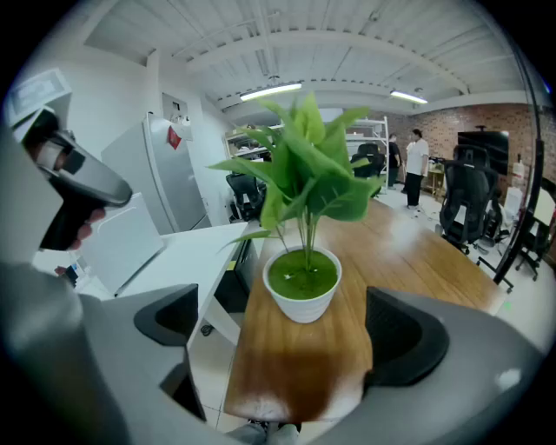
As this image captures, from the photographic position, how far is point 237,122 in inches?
104.96

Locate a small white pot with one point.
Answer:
[302,286]

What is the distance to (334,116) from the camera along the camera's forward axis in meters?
2.734

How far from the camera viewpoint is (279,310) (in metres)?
0.201

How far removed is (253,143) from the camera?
2806 millimetres

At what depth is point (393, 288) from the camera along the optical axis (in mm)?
182

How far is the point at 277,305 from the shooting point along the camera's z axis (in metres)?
0.211

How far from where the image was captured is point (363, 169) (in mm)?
1647

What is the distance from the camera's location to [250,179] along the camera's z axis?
6.305ft
